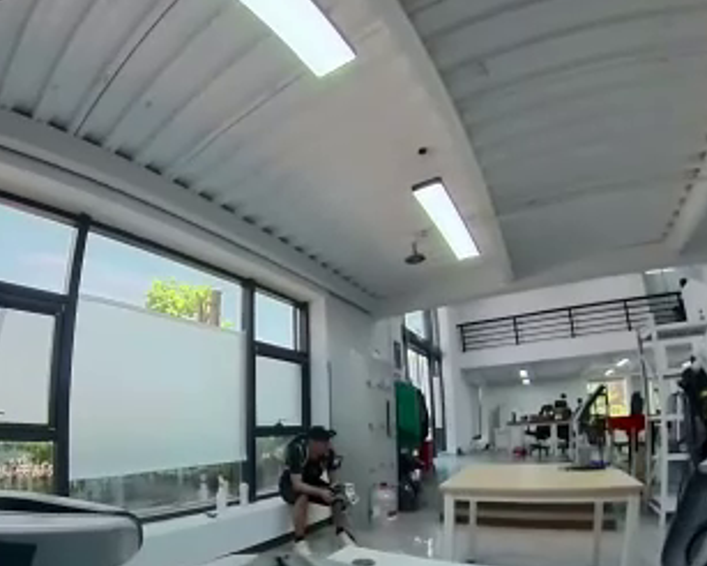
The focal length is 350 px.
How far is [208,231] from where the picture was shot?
270.3cm

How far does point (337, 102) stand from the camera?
80.04 inches

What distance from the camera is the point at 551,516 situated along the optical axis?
2.73 metres

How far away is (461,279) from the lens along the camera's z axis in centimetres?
430.0

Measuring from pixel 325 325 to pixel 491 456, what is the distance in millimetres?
3308

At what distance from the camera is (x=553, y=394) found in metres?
4.76

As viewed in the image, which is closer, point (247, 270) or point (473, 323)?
point (247, 270)

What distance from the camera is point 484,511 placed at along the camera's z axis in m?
3.01

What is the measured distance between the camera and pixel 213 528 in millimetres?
1930

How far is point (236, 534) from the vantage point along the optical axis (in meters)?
2.06

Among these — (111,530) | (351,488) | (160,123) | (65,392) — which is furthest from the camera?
(351,488)

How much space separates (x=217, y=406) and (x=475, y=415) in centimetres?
394.2

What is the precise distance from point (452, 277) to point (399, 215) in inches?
61.20

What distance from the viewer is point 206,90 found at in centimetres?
180.4

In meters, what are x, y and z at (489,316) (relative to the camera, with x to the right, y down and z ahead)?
(2.022, 0.431, 5.159)

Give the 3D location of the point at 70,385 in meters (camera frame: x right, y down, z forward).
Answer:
(-1.710, 0.528, 1.603)

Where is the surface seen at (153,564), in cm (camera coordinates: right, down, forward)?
(-124.6, 174.1, 145.6)

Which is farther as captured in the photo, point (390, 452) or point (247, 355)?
point (390, 452)

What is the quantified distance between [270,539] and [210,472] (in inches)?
31.49

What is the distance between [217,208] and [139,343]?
1.26 metres

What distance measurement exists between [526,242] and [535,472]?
2.40 m

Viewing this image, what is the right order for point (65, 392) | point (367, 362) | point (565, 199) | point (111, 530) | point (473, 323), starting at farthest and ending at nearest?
point (473, 323)
point (367, 362)
point (565, 199)
point (65, 392)
point (111, 530)

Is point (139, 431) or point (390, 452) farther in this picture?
point (390, 452)
